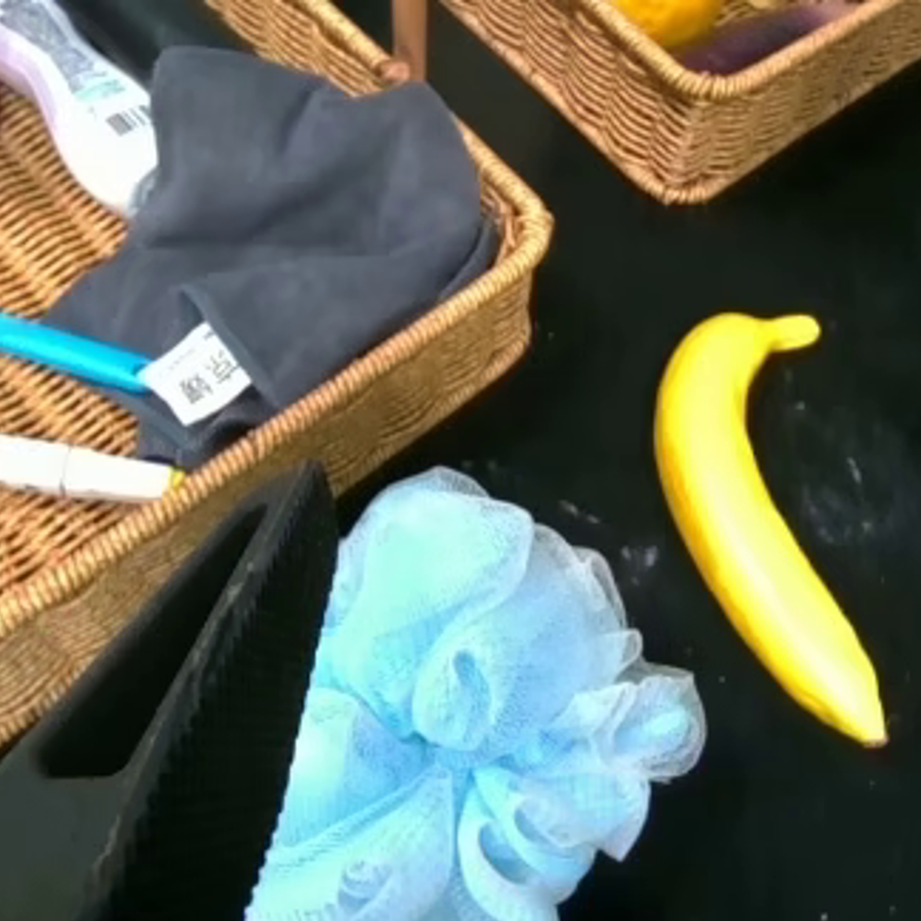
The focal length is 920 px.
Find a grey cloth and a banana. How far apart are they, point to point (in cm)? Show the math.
Grey cloth: at (311, 228), depth ≈ 33.5 cm
Banana: at (760, 572), depth ≈ 33.4 cm
Offset in the image plane ≈ 20.6 cm
Depth offset = 33.5 - 33.4 = 0.1 cm
Straight-line distance = √(offset in the image plane² + depth offset²) = √(20.6² + 0.1²) = 20.6 cm
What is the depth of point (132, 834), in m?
0.068
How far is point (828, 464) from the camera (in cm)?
39.1
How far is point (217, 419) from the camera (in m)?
0.314
